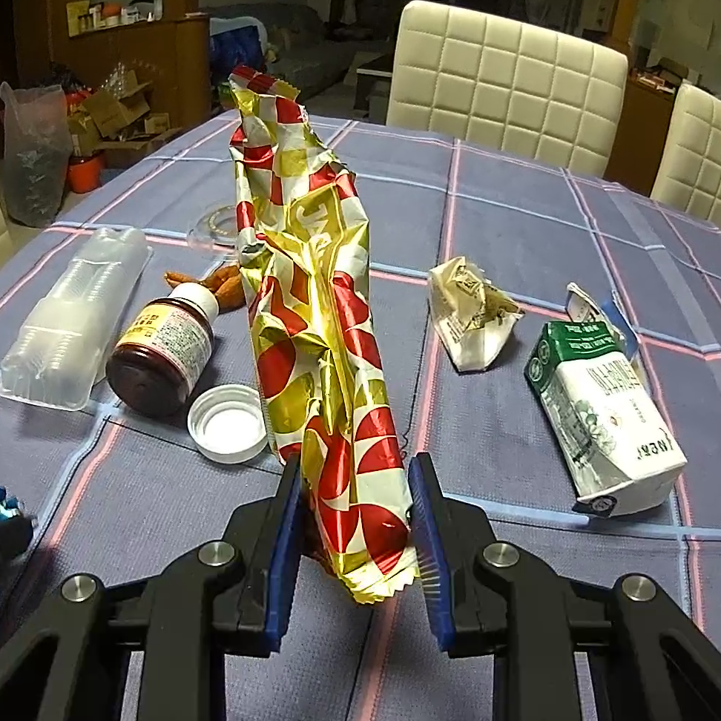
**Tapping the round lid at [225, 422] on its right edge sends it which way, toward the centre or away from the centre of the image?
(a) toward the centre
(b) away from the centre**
(b)

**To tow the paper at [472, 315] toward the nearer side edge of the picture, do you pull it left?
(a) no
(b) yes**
(a)

